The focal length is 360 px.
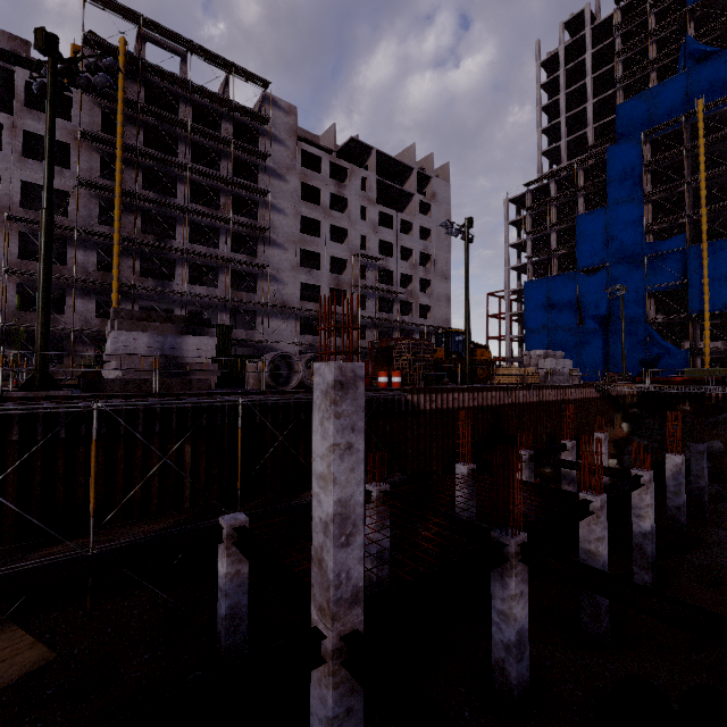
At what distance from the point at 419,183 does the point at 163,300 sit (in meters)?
43.8

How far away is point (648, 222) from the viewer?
154ft

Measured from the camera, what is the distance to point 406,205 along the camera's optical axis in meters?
56.6

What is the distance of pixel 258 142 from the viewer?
4138 centimetres

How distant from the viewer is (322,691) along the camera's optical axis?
5.55 metres

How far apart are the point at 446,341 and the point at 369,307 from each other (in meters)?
22.8

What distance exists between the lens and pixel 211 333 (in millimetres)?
17453

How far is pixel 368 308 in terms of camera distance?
48750 mm

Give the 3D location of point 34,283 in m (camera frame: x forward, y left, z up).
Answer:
(28.38, 25.67, 6.25)

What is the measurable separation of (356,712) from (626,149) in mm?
64077

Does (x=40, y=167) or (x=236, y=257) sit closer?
(x=40, y=167)

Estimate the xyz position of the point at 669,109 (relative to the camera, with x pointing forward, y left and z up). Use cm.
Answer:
(4750, -4000, 3318)

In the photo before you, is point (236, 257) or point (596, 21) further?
point (596, 21)

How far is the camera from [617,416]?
1503 inches

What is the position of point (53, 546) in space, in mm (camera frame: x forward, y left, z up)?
(10008, 8522, -5051)

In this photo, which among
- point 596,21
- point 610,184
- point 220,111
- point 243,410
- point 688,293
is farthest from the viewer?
point 596,21

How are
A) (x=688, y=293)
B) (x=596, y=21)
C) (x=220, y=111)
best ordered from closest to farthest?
(x=220, y=111), (x=688, y=293), (x=596, y=21)

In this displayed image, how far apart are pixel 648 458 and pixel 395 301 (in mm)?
39803

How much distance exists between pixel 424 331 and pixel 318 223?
23.3 meters

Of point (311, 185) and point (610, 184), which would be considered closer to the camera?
point (311, 185)

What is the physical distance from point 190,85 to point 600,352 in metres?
56.6

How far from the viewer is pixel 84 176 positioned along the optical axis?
100 ft

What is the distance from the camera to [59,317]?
2923cm
